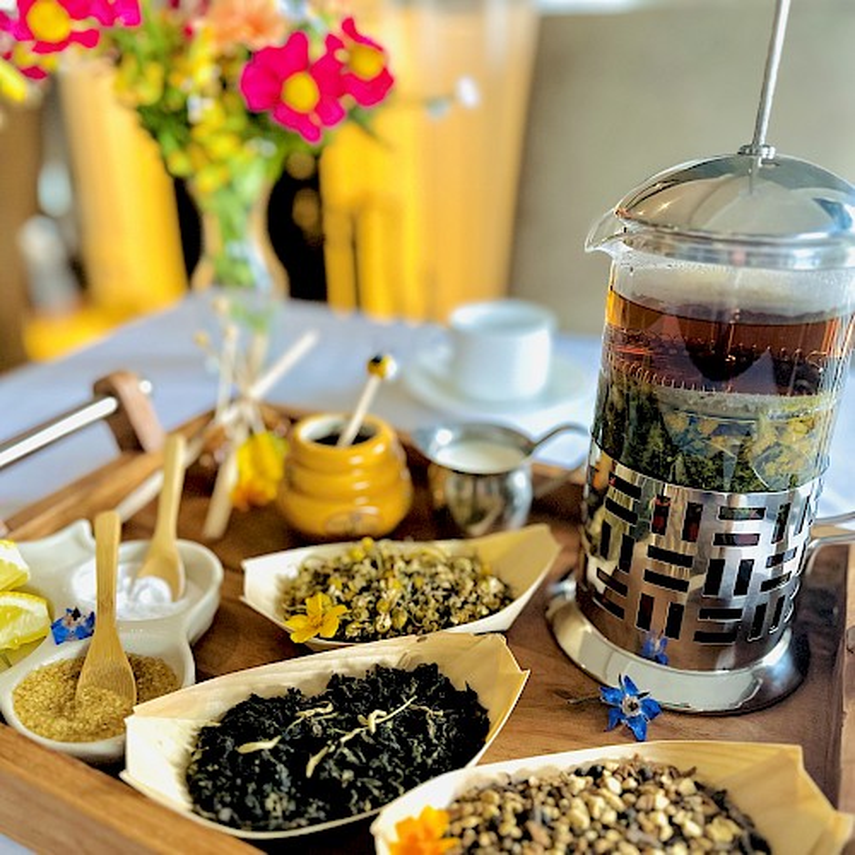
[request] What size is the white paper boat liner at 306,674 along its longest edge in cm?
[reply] Estimated 14.9 cm.
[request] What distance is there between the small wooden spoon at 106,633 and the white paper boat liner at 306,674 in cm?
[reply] Estimated: 8.2 cm.
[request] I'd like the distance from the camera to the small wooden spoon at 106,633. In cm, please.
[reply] Its depth is about 49.9 cm.
